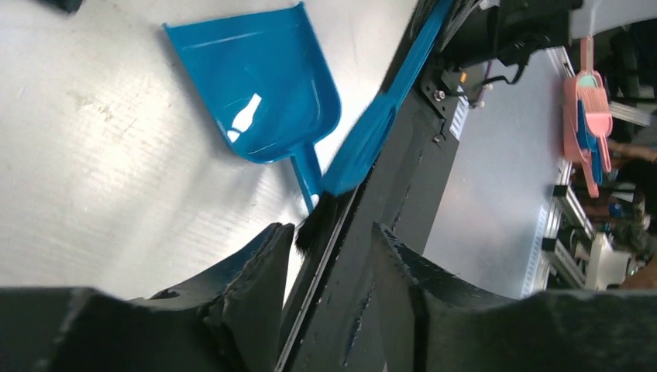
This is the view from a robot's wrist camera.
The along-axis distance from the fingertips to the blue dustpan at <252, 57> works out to 17.4 cm.
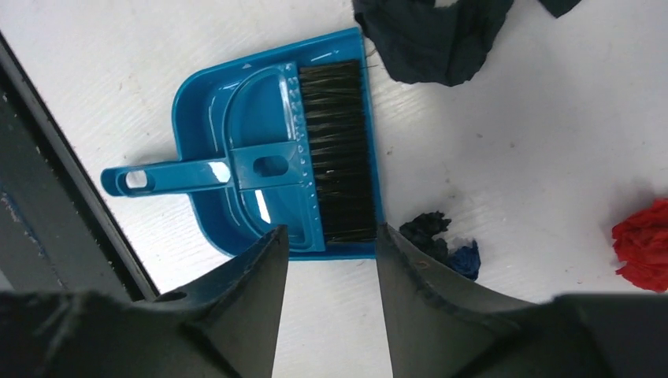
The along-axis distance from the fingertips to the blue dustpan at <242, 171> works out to 5.2 cm.
